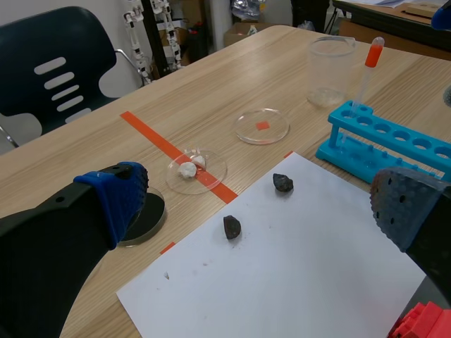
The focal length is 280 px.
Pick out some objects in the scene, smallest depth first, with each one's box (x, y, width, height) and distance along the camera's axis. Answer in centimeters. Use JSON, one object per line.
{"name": "plastic dropper", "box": [342, 37, 43, 107], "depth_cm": 28.4}
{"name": "white paper sheet", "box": [118, 154, 306, 184], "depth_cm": 30.2}
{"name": "dark rock", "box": [223, 215, 18, 24], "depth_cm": 31.4}
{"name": "black round disc", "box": [119, 193, 47, 53], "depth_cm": 34.7}
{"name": "dark rock", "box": [273, 173, 21, 19], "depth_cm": 35.2}
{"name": "blue test tube rack", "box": [316, 101, 135, 82], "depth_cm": 37.1}
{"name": "white rock", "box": [178, 162, 19, 17], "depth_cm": 39.5}
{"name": "clear petri dish", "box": [166, 149, 61, 45], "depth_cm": 40.5}
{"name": "white rock", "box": [192, 156, 14, 14], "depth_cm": 40.7}
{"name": "clear plastic beaker", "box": [307, 36, 49, 71], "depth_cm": 42.9}
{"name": "clear petri dish", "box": [233, 108, 57, 36], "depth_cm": 46.7}
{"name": "dark blue chair", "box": [0, 7, 137, 127], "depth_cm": 99.1}
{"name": "cardboard box", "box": [223, 23, 55, 23], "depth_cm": 215.4}

